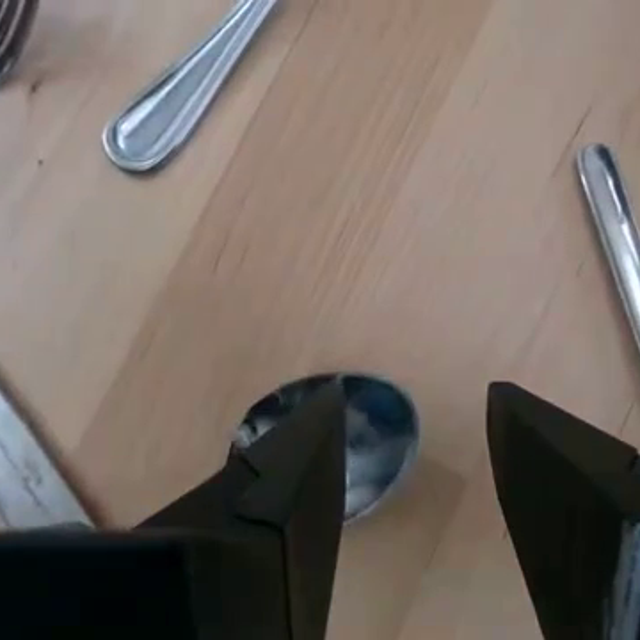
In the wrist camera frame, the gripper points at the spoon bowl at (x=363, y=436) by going down.
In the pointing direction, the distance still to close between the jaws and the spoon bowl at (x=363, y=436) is 2.1 cm.
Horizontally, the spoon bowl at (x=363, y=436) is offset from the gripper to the left.
